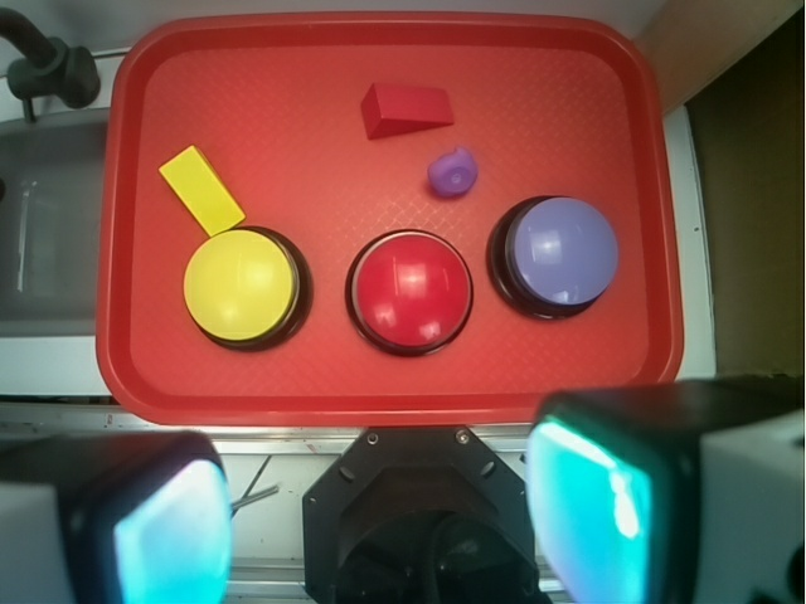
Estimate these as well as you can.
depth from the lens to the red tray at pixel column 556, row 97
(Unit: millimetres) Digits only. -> 312
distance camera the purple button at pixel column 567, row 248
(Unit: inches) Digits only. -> 10.5
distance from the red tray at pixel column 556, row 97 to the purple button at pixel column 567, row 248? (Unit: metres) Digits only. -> 0.133
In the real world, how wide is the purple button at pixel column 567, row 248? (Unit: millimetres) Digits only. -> 70
